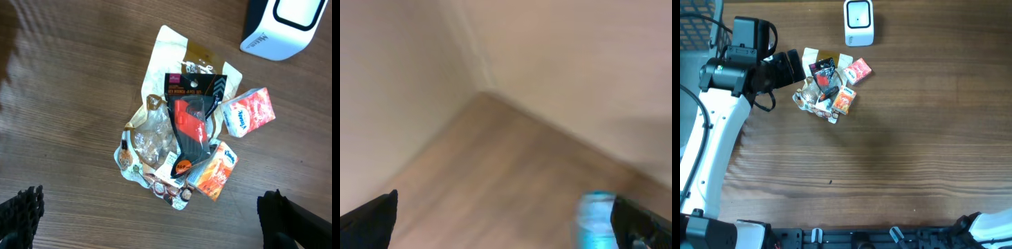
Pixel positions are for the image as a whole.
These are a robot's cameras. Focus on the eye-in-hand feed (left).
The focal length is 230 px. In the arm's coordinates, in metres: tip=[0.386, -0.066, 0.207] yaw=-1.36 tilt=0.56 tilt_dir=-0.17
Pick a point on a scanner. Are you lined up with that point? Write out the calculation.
Scanner: pixel (283, 27)
Going straight down, the gripper lands at: (111, 159)
Error right in the image ≈ 0.228 m
Error up in the image ≈ 0.183 m
Image right, in the arm's axes = (cos(yaw), sin(yaw)) = (cos(-1.36), sin(-1.36)) = (0.209, -0.978)
Image up, in the arm's axes = (-sin(yaw), cos(yaw)) = (0.978, 0.209)
Move = error right · image right + error up · image up = 0.228 · (0.209, -0.978) + 0.183 · (0.978, 0.209) = (0.227, -0.185) m
Target = tip + move = (0.386, -0.066) + (0.227, -0.185) = (0.613, -0.251) m
Distance to move = √(0.227² + (-0.185)²) = 0.293 m
Lined up (within 0.02 m)? 0.293 ≥ 0.02, so no
